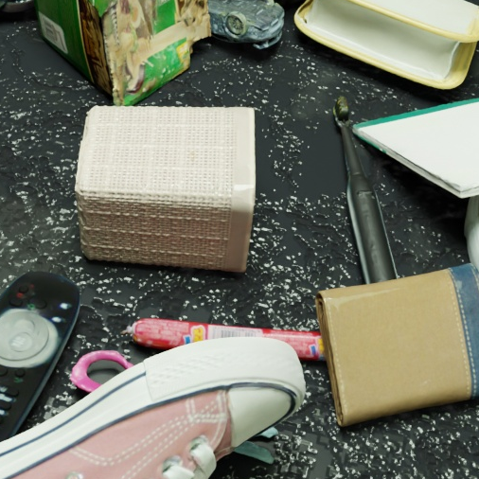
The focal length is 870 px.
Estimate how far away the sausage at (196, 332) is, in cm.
56.5
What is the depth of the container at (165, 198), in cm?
59.0
